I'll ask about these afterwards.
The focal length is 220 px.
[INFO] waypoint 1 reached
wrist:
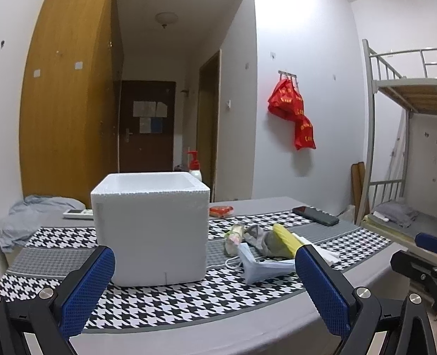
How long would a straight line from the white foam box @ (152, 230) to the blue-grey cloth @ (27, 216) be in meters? 1.30 m
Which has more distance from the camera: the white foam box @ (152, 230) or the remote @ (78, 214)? the remote
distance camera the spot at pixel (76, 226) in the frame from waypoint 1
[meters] 0.50 m
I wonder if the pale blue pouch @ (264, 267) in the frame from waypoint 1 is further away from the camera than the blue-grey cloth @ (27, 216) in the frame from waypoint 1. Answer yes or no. no
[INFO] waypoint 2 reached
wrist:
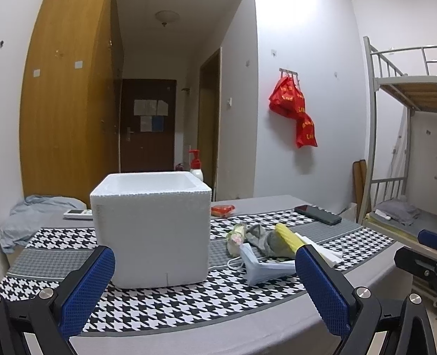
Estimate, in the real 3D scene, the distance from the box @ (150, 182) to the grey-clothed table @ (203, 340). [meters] 0.32 m
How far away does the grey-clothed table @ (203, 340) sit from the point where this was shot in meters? 0.22 m
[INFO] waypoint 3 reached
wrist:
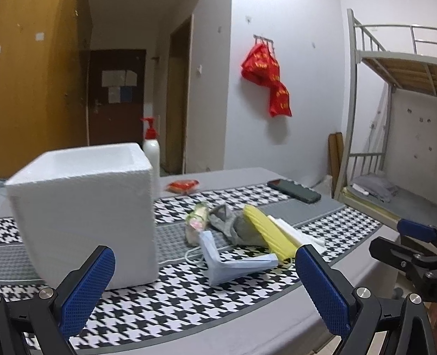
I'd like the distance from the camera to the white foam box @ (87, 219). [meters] 0.20 m
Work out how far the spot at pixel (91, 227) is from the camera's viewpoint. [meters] 0.20 m
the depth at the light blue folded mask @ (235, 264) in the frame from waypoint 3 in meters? 0.26 m
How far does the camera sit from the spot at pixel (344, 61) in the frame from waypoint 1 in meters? 1.93 m
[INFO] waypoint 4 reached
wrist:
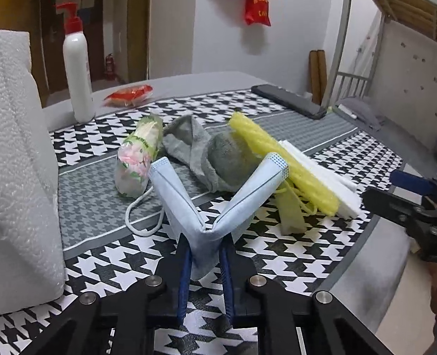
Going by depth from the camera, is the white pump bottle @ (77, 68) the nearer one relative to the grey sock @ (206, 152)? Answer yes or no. no
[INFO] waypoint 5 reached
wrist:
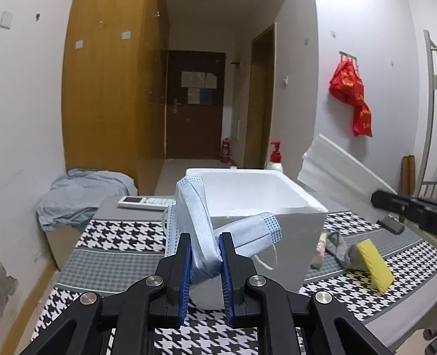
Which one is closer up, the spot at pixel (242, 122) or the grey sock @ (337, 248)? the grey sock @ (337, 248)
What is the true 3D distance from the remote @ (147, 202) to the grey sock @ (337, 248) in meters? 0.49 m
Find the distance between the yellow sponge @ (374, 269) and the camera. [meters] 0.30 m
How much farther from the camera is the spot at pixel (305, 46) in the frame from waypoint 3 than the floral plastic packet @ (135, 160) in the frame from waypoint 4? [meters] 1.53 m
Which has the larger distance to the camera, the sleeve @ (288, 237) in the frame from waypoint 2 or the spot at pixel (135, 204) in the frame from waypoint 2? the sleeve @ (288, 237) in the frame from waypoint 2
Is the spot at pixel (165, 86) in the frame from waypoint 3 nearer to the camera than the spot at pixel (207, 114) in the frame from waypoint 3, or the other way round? the spot at pixel (207, 114) in the frame from waypoint 3
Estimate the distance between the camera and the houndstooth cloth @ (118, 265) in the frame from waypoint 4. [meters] 0.14 m
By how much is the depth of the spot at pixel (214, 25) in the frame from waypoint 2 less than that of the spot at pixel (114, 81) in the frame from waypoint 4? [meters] 0.59 m
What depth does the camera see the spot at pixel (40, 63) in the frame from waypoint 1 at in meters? 1.05 m
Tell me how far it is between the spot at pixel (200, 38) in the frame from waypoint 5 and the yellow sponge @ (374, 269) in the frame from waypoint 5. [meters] 4.20 m
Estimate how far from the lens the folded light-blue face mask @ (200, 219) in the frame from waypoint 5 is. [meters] 0.12 m
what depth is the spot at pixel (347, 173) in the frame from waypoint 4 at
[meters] 0.26 m
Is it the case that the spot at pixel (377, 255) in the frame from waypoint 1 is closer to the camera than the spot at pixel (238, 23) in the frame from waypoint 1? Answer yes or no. yes
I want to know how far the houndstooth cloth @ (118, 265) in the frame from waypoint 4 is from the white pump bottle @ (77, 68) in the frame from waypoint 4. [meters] 0.28 m
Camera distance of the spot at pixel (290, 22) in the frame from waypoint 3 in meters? 1.55 m
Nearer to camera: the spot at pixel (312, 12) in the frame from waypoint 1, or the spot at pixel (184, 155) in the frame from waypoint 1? the spot at pixel (312, 12) in the frame from waypoint 1
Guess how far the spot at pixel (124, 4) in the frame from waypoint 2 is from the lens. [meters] 1.74 m
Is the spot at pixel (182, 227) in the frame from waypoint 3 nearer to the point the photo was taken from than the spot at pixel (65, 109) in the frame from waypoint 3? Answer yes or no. yes
